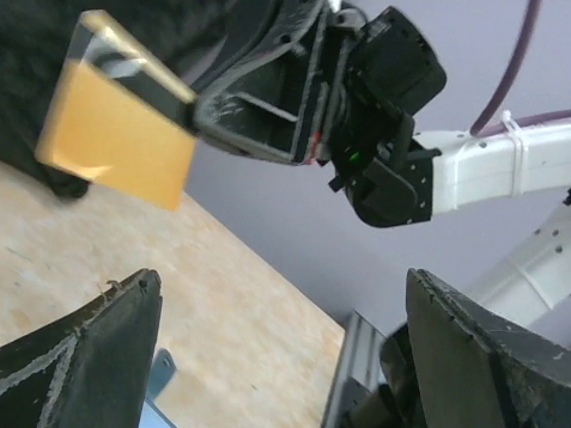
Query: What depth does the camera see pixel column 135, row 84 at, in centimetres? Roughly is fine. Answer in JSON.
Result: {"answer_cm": 20}
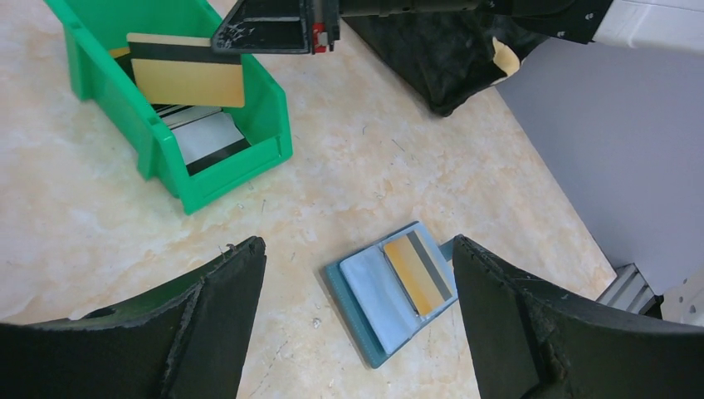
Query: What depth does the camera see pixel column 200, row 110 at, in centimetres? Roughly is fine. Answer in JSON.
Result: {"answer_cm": 35}
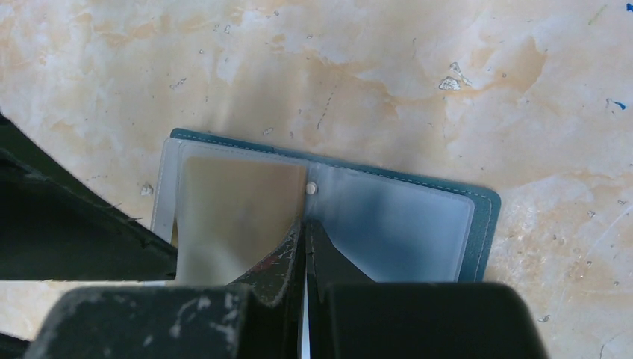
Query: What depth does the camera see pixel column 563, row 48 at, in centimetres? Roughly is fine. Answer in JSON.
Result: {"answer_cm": 12}
